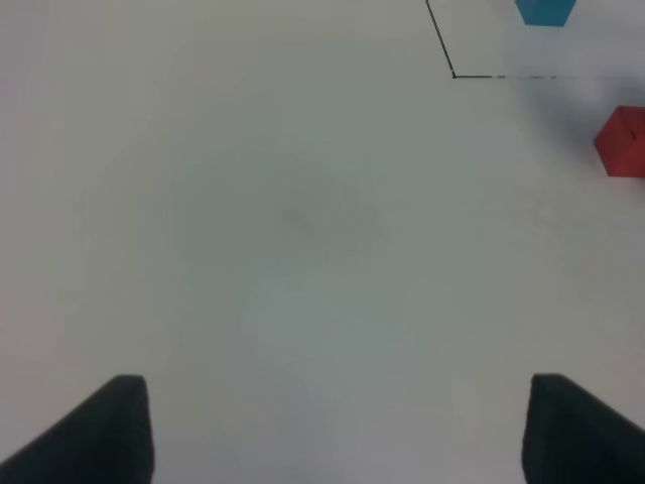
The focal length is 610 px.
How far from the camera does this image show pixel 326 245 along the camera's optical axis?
426 mm

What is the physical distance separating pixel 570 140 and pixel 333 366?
287 mm

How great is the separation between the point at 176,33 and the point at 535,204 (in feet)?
1.102

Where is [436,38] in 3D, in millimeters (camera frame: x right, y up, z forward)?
(107, 184, 569)

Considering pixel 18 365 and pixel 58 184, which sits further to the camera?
pixel 58 184

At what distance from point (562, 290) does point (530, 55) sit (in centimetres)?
25.3

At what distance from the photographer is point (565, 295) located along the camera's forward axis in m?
0.420

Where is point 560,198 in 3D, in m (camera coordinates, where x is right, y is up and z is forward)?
(0.183, 0.031, 0.471)

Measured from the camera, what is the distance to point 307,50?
545mm

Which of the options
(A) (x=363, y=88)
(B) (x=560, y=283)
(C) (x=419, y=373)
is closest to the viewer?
(C) (x=419, y=373)

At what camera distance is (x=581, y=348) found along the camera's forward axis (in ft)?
1.303

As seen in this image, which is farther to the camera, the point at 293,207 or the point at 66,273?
the point at 293,207

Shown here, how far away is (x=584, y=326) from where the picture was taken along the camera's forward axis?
1.336ft

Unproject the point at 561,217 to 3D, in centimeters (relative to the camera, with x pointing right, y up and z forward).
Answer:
(17.9, 1.6, 45.9)

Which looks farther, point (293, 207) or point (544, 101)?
point (544, 101)

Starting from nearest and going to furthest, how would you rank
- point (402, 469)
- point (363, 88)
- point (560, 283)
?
1. point (402, 469)
2. point (560, 283)
3. point (363, 88)

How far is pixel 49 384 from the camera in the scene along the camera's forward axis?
352 mm

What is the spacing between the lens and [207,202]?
43.9cm

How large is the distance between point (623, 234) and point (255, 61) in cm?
32.6

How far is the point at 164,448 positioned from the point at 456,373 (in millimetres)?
176

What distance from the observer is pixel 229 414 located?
35.0cm

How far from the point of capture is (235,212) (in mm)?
436

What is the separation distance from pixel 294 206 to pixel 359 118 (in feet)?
0.352
